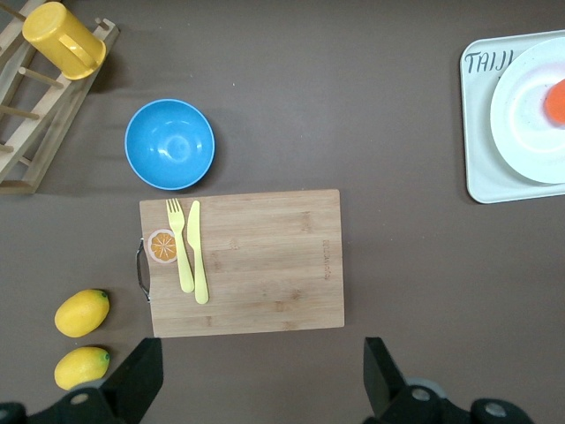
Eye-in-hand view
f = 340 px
Hey, is the hand aimed at the wooden cutting board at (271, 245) to within about 50 millimeters?
yes
What lateral offset separates the orange at (161, 246) from the gripper's fingertips? (Unit: mm)
left 195 millimeters
Robot, how far forward along the gripper's pointing direction is the wooden cutting board from your fingertips? (Unit: mm)
approx. 406 millimeters
